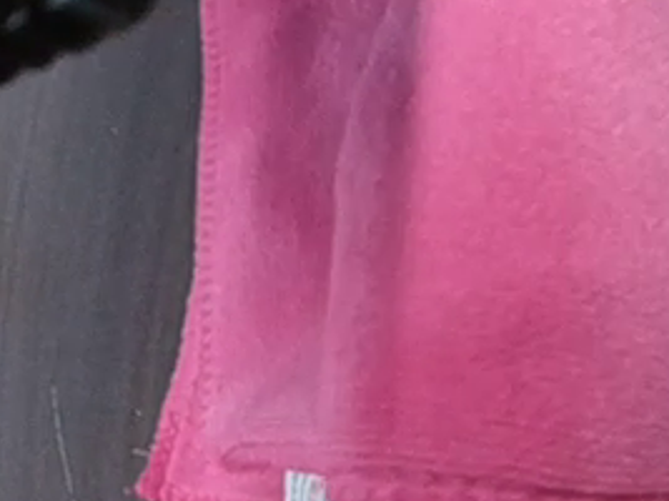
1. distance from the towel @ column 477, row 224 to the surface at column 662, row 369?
about 0.027 m
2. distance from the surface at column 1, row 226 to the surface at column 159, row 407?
about 0.149 m
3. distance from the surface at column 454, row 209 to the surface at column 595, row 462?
about 0.031 m
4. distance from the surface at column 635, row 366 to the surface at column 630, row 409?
about 0.005 m
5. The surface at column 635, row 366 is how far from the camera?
about 0.088 m
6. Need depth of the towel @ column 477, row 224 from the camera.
about 0.091 m
